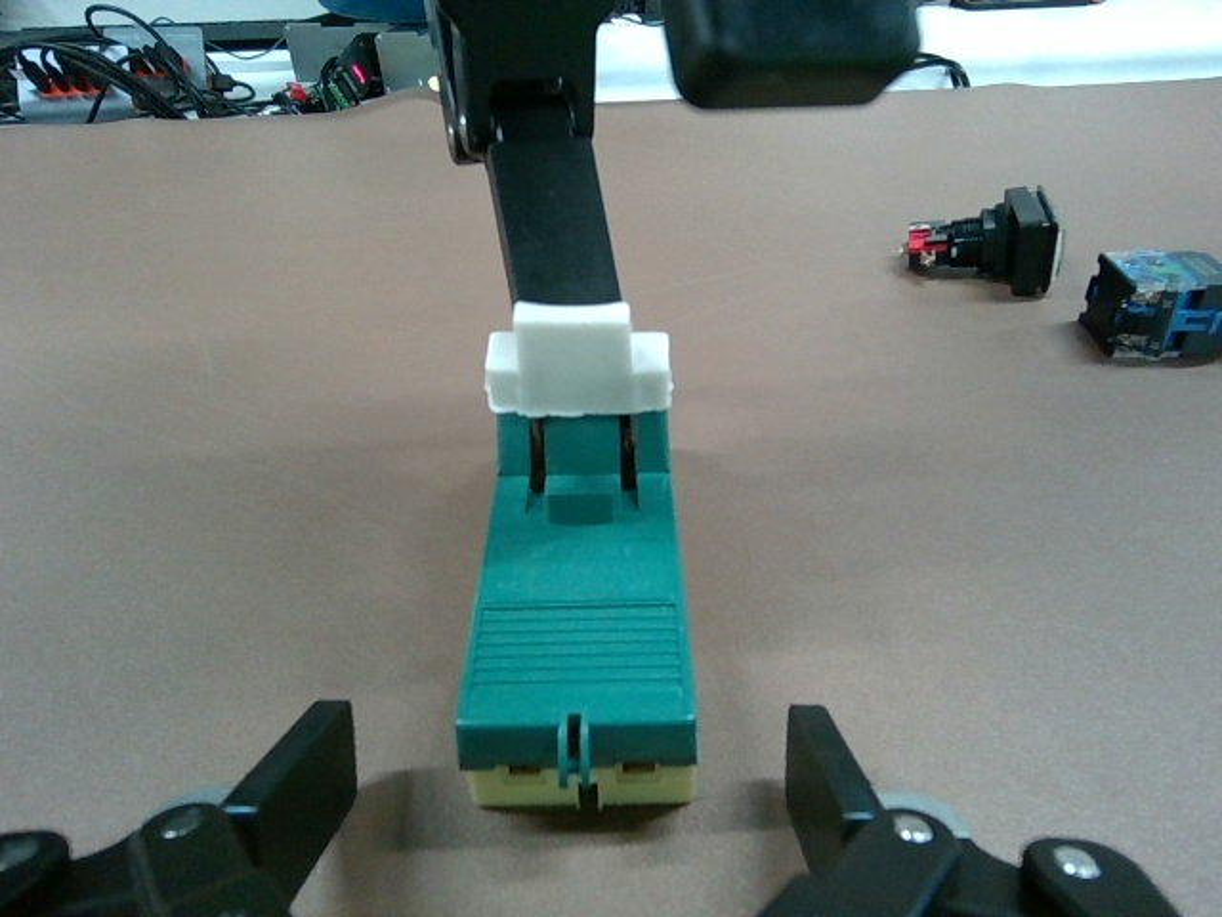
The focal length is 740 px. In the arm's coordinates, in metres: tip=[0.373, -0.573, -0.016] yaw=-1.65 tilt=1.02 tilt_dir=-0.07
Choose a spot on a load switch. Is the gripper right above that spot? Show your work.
Load switch: at (571, 640)
Where the gripper would land: (570, 746)
Error right in the picture ≈ 0.002 m
Error up in the picture ≈ -0.001 m
Picture right, in the arm's axes = (cos(yaw), sin(yaw)) = (cos(-1.65), sin(-1.65)) = (-0.079, -0.997)
Picture up, in the arm's axes = (-sin(yaw), cos(yaw)) = (0.997, -0.079)
Move = error right * picture right + error up * picture up = 0.002 * (-0.079, -0.997) + (-0.001) * (0.997, -0.079) = (-0.001, -0.002) m
Goal = tip + move = (0.373, -0.573) + (-0.001, -0.002) = (0.372, -0.575) m
Distance to move = sqrt((-0.001)^2 + (-0.002)^2) = 0.002 m
Lined up (within 0.02 m)? 0.002 < 0.02, so yes
